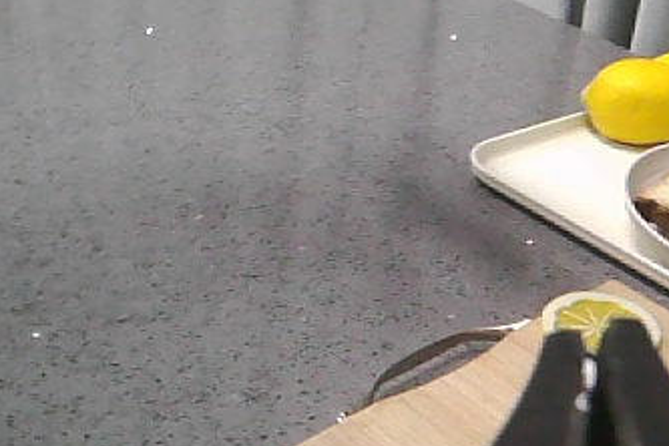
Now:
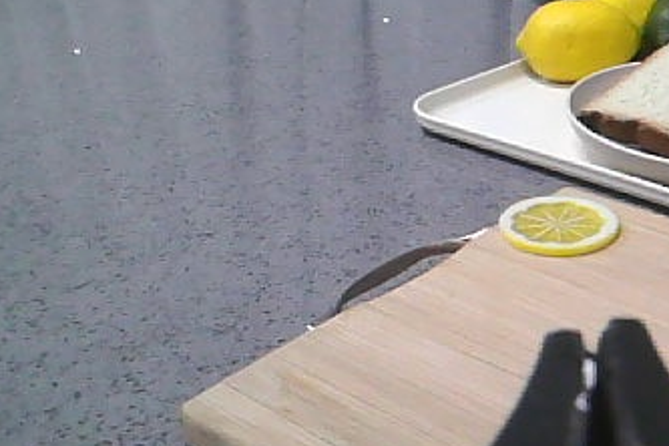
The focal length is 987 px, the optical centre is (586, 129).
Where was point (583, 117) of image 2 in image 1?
[639, 203]
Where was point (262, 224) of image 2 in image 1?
[307, 269]
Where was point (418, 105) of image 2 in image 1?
[476, 153]
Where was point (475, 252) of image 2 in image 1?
[513, 348]
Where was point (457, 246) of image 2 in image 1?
[496, 335]
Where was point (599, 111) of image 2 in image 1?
[656, 200]
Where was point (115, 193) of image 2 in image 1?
[169, 211]
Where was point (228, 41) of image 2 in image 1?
[297, 40]
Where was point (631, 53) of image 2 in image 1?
out of view
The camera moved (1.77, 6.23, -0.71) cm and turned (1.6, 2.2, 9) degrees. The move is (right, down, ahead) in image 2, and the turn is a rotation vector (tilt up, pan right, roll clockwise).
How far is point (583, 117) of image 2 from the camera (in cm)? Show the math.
Match in image 1: (639, 203)
Lens distortion: small
Corrected for the turn = (639, 203) rotated by (-1.6, -2.2, -9) degrees = (614, 224)
Shift in y = 224 - 117 = 107 px
Pixels from centre = 224 - 129 = 95 px
Depth = (focal length · move down - pixels from centre · move ahead) / shift = (987 · 6.23 - 95 · (-0.71)) / 107 = (6149.01 - (-67.45)) / 107 = 6216.46 / 107 = 58.1 cm
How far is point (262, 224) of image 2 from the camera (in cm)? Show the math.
Match in image 1: (307, 269)
Lens distortion: small
Corrected for the turn = (307, 269) rotated by (-1.6, -2.2, -9) degrees = (292, 345)
Shift in y = 345 - 224 = 121 px
Pixels from centre = 345 - 129 = 216 px
Depth = (focal length · move down - pixels from centre · move ahead) / shift = (987 · 6.23 - 216 · (-0.71)) / 121 = (6149.01 - (-153.36)) / 121 = 6302.37 / 121 = 52.1 cm
